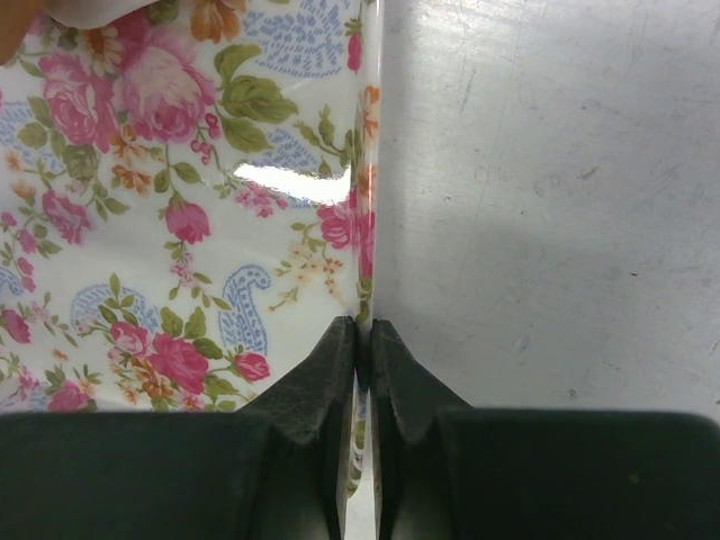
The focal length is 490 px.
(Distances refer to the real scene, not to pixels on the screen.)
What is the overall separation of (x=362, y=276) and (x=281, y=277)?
29 millimetres

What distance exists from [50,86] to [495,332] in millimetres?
161

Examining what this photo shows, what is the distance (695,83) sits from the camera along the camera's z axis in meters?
0.105

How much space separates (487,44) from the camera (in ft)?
0.376

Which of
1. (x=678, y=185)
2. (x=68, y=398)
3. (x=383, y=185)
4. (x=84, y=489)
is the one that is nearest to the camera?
(x=84, y=489)

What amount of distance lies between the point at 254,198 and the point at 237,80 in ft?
0.113

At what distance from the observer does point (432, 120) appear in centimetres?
12.5

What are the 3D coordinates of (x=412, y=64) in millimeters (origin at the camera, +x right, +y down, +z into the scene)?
(13, -51, 122)

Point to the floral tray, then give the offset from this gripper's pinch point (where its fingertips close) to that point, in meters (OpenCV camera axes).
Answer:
(180,281), offset (-0.064, -0.014, 0.024)

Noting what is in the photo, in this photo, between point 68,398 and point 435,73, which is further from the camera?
point 68,398

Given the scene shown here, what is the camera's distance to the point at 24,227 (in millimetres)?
187

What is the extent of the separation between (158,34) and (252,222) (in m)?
0.060

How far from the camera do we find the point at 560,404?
144 millimetres

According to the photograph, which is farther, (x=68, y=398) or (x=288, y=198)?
(x=68, y=398)

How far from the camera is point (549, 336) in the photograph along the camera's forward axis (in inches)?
5.41

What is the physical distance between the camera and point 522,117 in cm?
11.8

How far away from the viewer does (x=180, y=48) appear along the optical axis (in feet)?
0.459

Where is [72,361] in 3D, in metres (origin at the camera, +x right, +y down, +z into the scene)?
(-0.122, 0.039, 0.209)
